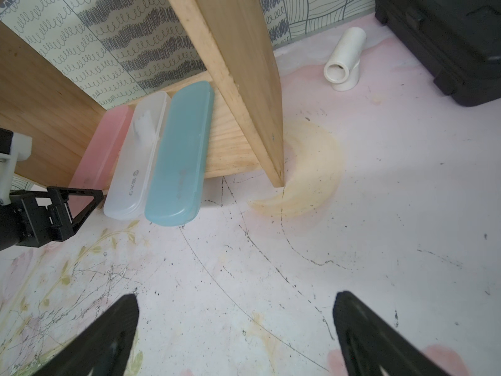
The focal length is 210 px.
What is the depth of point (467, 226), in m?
0.196
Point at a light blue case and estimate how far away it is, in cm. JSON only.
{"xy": [172, 206], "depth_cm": 24.9}
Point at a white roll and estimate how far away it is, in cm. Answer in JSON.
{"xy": [341, 68], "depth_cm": 28.5}
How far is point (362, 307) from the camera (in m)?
0.078
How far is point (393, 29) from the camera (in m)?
0.314
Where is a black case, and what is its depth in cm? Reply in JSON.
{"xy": [469, 39], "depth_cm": 20.6}
